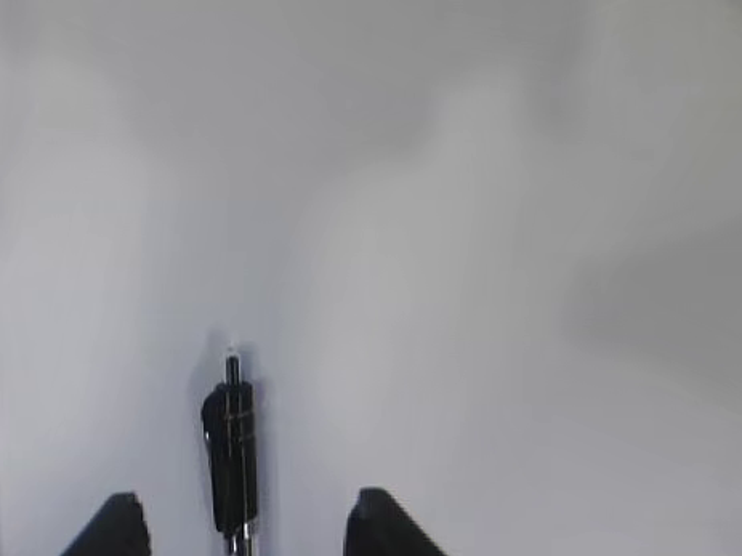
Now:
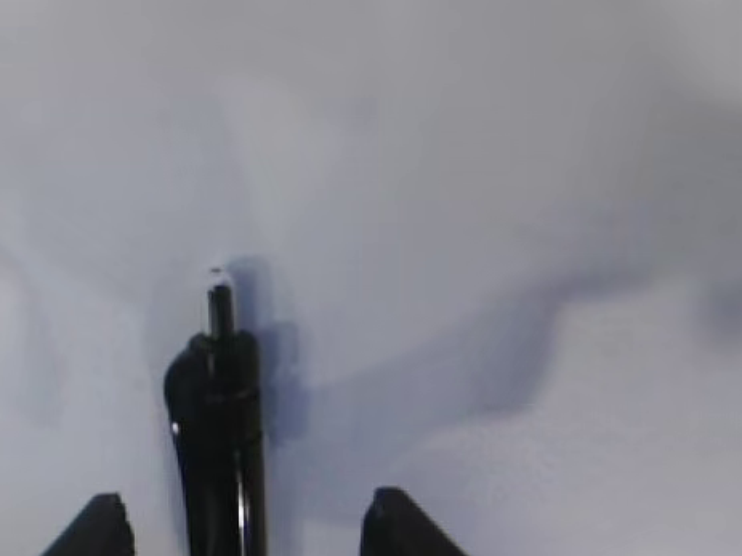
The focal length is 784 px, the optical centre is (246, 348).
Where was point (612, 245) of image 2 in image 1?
[435, 334]
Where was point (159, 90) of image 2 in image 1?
[201, 257]
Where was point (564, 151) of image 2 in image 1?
[406, 287]
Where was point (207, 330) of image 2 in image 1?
[225, 380]
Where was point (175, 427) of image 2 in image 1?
[207, 435]
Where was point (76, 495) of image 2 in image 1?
[148, 478]
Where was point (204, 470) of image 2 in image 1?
[223, 457]
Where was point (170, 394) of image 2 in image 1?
[204, 416]
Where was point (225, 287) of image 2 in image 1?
[235, 358]
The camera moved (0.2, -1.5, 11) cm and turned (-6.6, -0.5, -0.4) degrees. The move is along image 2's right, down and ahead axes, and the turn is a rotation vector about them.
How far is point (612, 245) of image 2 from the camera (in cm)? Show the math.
Match in image 1: (435, 334)
Lens distortion: small
Corrected for the turn = (435, 334) rotated by (6.6, 0.5, 0.4) degrees = (444, 244)
Disparity in x = 444 - 612 = -168 px
Pixels from centre = 444 - 246 = 198 px
Depth = (focal length * move right - pixels from centre * move ahead) / disparity = (784 * 0.2 - 198 * 11) / (-168) = (156.8 - 2178) / (-168) = -2021.2 / (-168) = 12.0 cm
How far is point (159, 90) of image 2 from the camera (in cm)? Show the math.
Match in image 1: (201, 257)
Lens distortion: small
Corrected for the turn = (201, 257) rotated by (6.6, 0.5, 0.4) degrees = (208, 164)
Disparity in y = 164 - 90 = 74 px
Pixels from centre = 164 - 348 = -184 px
Depth = (focal length * move down - pixels from centre * move ahead) / disparity = (784 * (-1.5) - (-184) * 11) / 74 = (-1176 - (-2024)) / 74 = 848 / 74 = 11.5 cm
